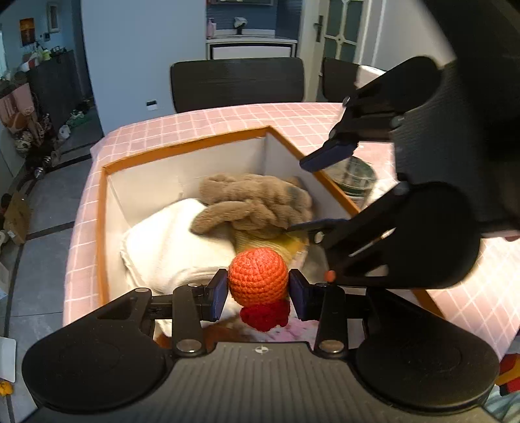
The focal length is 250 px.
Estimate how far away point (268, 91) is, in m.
0.65
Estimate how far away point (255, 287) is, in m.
0.14
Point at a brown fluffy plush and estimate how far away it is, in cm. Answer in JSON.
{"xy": [262, 206], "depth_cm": 21.5}
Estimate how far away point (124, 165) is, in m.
0.24
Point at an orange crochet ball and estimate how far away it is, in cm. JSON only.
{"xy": [259, 273], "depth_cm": 14.0}
